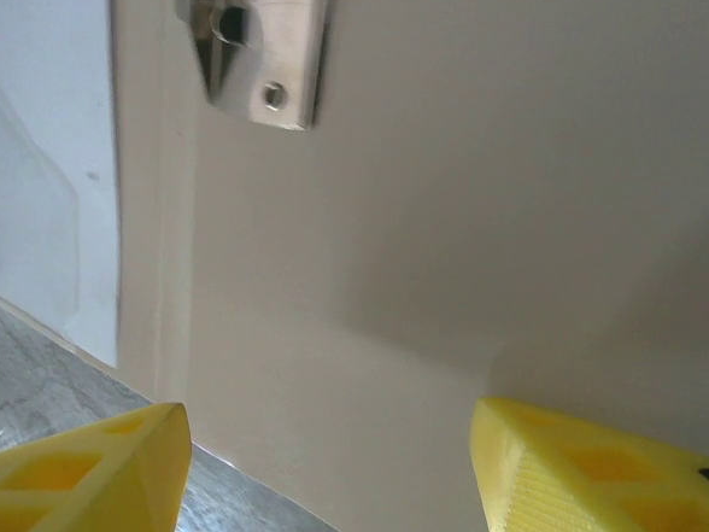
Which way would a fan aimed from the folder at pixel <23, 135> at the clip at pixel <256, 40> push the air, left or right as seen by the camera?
right
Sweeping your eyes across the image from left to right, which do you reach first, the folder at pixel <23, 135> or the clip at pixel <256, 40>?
the folder
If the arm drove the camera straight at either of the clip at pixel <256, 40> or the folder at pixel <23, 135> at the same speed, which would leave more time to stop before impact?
the folder
